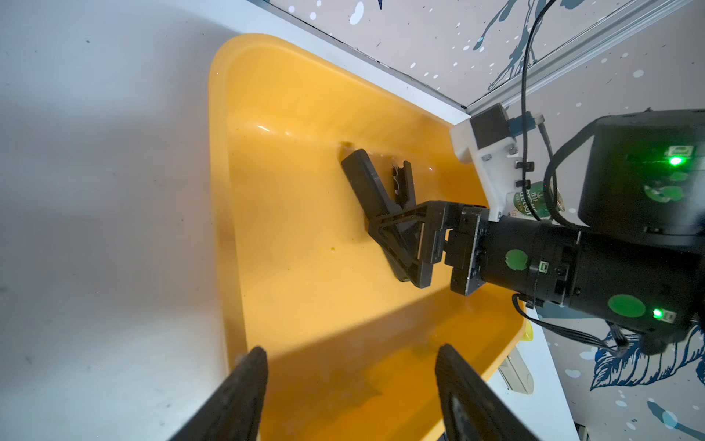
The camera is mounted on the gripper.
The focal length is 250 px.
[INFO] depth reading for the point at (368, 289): 24.0 cm
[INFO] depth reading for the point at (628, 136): 12.2 cm
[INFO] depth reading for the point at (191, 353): 14.4 cm
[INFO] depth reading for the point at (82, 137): 13.9 cm
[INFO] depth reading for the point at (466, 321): 31.3 cm
